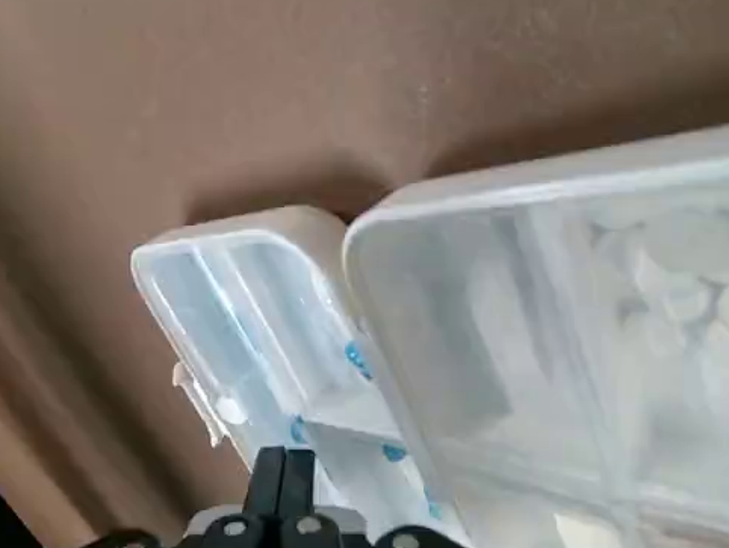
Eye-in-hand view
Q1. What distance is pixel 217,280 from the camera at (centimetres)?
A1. approx. 15.6 centimetres

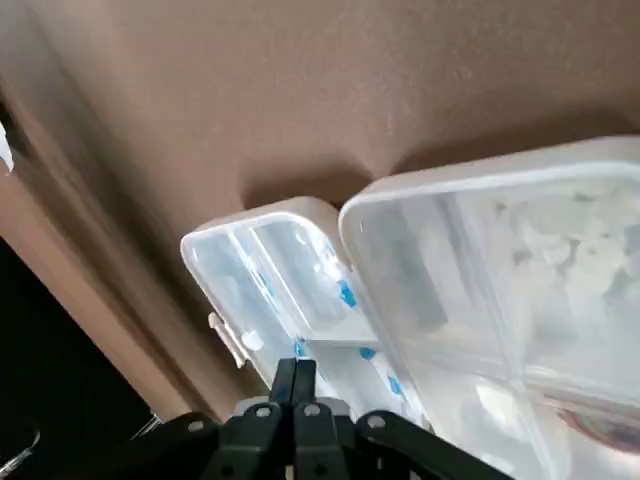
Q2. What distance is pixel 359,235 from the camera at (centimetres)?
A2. approx. 10.4 centimetres

